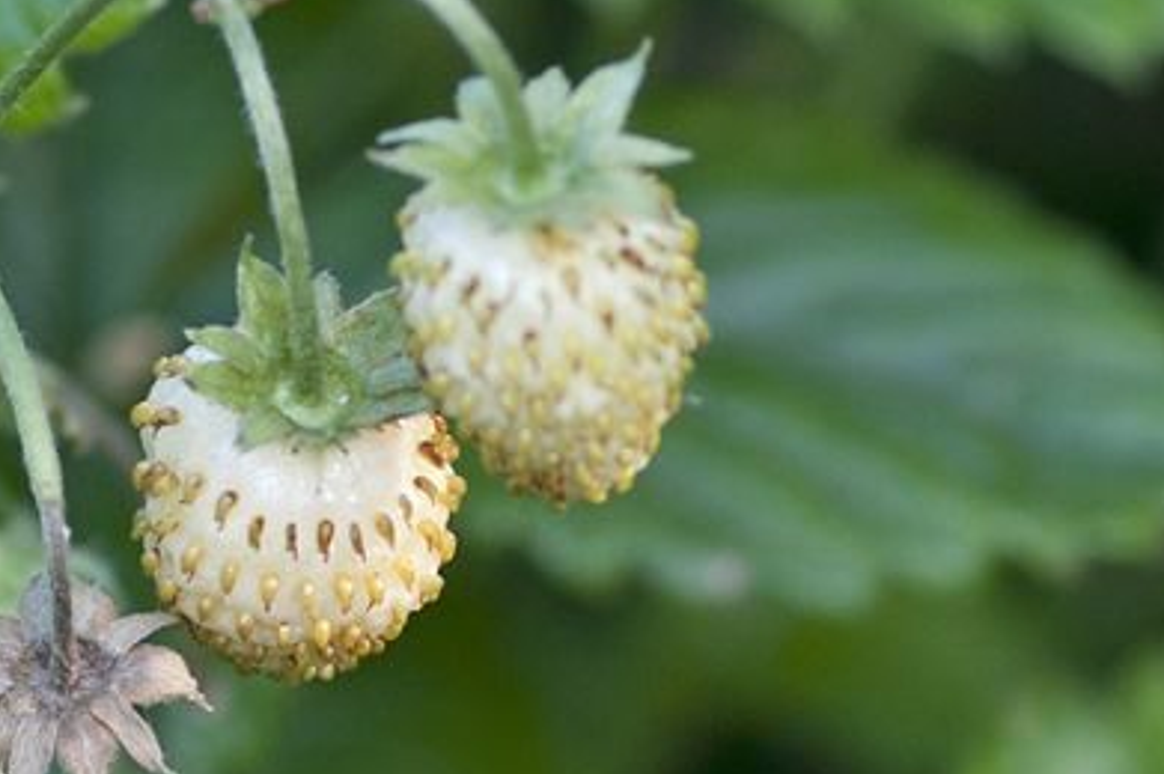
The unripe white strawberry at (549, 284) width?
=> 1.2 cm.
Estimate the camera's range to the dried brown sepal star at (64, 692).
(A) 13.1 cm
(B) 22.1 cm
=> B
